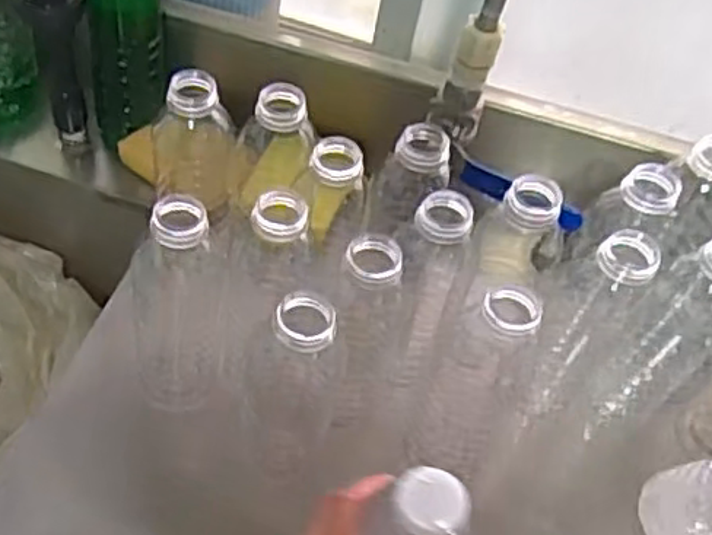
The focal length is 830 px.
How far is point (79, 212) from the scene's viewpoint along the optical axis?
728 millimetres

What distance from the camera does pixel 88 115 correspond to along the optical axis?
71.0 centimetres

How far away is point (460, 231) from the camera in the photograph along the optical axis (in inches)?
19.37

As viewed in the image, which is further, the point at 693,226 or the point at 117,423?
the point at 693,226

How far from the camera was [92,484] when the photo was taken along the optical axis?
0.528 metres

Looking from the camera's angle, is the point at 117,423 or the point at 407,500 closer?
the point at 407,500

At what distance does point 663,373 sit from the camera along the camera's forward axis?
0.606m

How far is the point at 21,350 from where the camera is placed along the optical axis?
2.191 feet

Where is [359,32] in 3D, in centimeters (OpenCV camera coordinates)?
(0.0, -21.5, 79.3)

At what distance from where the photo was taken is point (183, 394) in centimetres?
57.6

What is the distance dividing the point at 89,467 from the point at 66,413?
0.040 metres

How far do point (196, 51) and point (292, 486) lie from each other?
0.369 m

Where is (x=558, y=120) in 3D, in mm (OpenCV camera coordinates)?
(151, -111, 670)

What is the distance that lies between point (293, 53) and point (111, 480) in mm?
376

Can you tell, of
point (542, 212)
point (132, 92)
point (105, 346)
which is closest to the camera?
point (542, 212)

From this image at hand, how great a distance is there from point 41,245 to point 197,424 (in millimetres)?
288

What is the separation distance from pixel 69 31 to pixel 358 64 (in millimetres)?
230

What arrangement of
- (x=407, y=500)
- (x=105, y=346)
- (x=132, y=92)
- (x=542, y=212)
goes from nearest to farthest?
(x=407, y=500) < (x=542, y=212) < (x=105, y=346) < (x=132, y=92)

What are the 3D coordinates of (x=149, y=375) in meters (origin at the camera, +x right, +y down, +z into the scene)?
(-0.146, 0.076, 0.571)

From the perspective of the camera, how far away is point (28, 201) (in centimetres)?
72.8

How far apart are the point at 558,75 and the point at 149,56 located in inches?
13.52

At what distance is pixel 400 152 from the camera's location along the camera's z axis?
1.740 ft

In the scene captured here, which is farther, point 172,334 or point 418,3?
point 418,3
